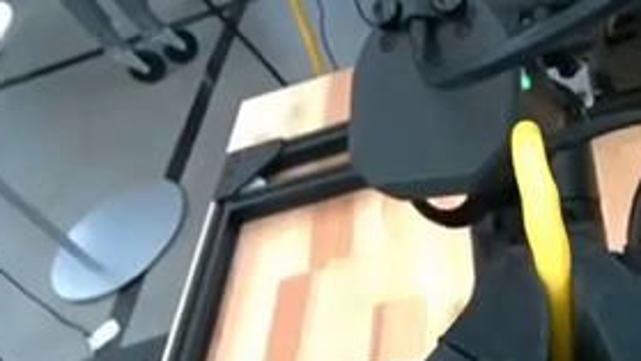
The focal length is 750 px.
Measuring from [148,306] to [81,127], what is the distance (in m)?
1.012

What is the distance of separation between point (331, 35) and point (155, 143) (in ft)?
2.037

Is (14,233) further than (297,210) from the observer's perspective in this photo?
Yes

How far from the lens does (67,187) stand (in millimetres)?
2457

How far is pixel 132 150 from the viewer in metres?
2.429

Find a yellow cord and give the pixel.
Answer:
[534,185]

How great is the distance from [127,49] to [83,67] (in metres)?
0.459

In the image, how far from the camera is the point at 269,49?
7.990ft

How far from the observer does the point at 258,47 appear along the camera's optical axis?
8.140 ft

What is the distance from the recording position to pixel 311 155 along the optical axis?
0.686 metres

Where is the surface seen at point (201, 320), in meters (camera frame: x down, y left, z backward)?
(0.109, 0.089, -0.620)

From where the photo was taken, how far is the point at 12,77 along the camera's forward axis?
328.7 centimetres

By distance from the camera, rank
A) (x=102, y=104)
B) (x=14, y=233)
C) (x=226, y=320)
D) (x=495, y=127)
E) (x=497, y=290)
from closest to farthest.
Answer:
(x=497, y=290) → (x=495, y=127) → (x=226, y=320) → (x=14, y=233) → (x=102, y=104)

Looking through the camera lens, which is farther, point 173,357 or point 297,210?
point 297,210

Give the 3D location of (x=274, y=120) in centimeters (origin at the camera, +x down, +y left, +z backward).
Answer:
(-6.1, 4.3, -77.5)

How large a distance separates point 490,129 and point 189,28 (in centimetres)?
269.1

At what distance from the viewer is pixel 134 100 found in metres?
2.661

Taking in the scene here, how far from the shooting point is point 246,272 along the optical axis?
0.648m
